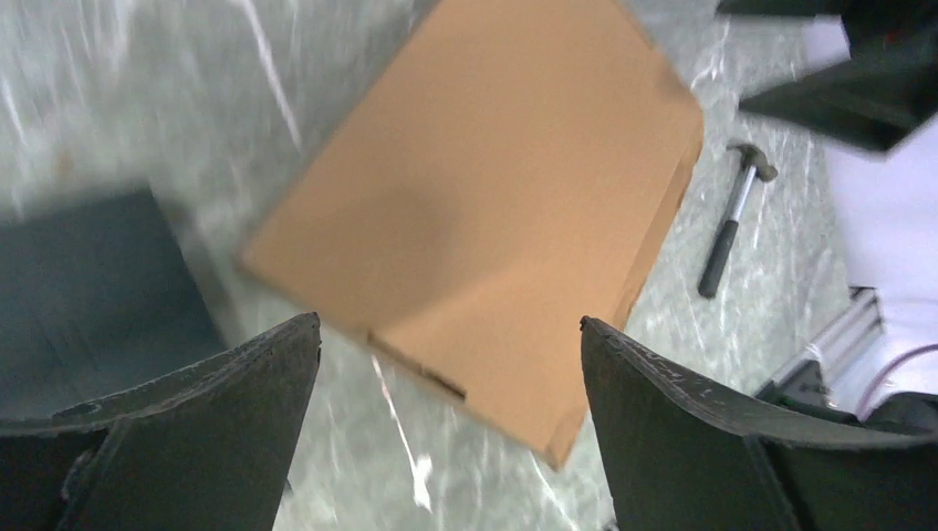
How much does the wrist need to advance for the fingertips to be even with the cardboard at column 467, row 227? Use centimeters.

Around 8.5 centimeters forward.

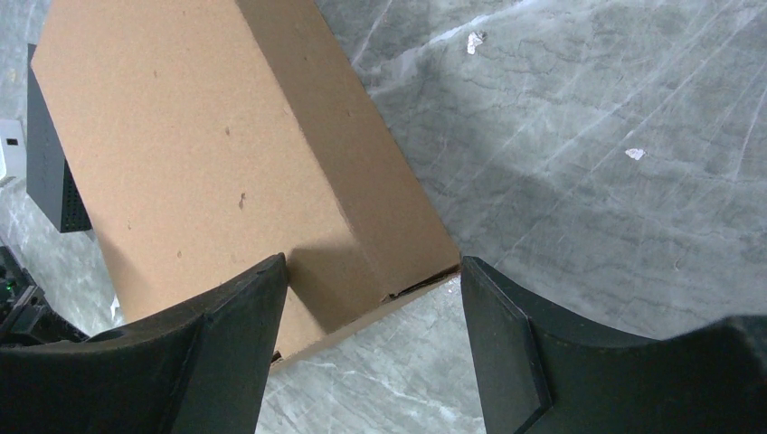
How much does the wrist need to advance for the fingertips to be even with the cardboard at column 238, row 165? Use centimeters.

Around 3.3 centimeters forward.

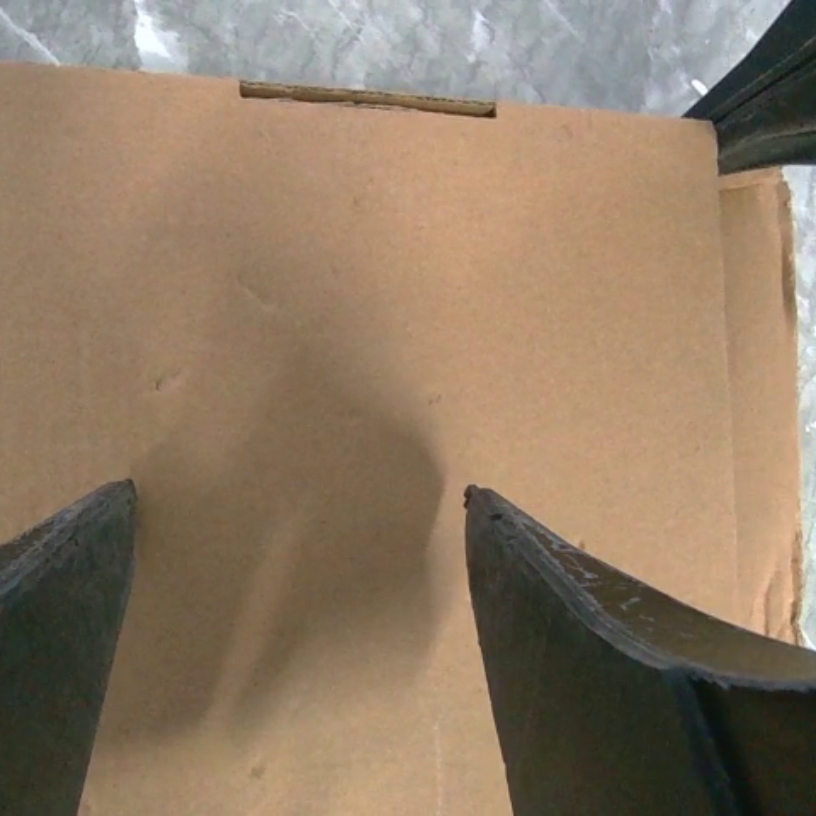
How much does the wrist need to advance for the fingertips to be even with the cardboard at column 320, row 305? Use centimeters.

Around 3.6 centimeters forward.

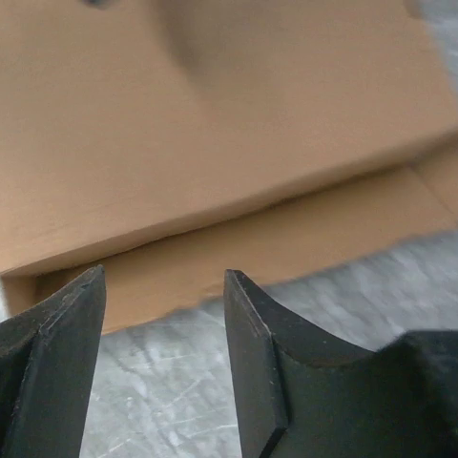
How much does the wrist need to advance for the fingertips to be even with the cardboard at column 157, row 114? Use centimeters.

Around 10.6 centimeters forward.

